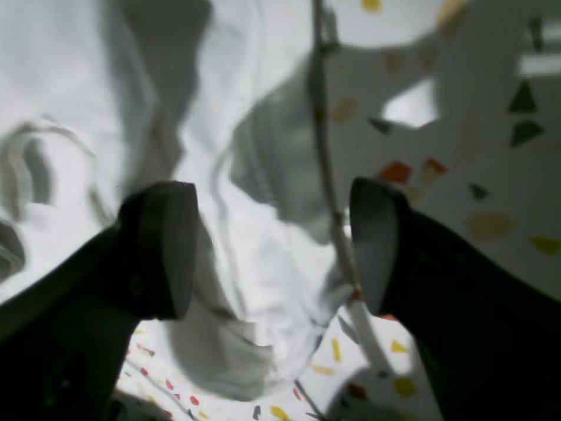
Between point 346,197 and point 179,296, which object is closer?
point 179,296

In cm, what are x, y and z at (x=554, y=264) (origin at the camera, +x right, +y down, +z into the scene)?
(8.9, 1.8, 10.7)

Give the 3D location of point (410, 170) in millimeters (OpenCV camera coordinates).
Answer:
(46, -14, 117)

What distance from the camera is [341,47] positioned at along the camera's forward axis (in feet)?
0.38

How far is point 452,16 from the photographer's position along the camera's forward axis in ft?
0.31

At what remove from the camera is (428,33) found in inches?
3.94

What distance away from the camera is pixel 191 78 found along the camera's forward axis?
142 millimetres

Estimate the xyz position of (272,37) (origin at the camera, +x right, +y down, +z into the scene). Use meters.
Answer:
(-0.003, -0.066, 0.123)

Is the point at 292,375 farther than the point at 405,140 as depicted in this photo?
Yes

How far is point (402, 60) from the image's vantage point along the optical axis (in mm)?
107

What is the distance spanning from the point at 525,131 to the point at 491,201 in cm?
2.3

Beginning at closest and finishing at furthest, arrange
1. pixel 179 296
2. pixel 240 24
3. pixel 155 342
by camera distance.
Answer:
pixel 179 296
pixel 240 24
pixel 155 342

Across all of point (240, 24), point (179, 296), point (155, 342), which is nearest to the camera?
point (179, 296)

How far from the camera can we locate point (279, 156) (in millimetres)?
135

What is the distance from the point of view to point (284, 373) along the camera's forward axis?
17.2 centimetres

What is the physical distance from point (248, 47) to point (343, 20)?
0.04 m

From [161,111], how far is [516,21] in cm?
13.8

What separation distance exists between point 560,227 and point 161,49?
16.5 centimetres

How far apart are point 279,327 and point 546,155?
126 mm

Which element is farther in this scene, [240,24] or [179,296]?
[240,24]

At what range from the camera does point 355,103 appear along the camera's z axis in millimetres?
118

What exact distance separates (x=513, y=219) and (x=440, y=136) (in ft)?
0.12

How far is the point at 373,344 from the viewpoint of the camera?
147mm
